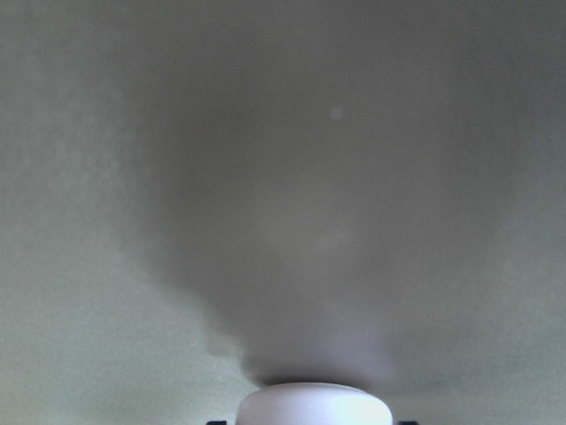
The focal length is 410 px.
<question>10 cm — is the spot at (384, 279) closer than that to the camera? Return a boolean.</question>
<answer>true</answer>
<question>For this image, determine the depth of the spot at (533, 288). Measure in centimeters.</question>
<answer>around 8.1 cm</answer>
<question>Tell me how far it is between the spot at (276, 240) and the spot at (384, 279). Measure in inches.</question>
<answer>around 1.0 in</answer>
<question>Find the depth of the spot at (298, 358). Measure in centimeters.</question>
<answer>around 12.7 cm</answer>
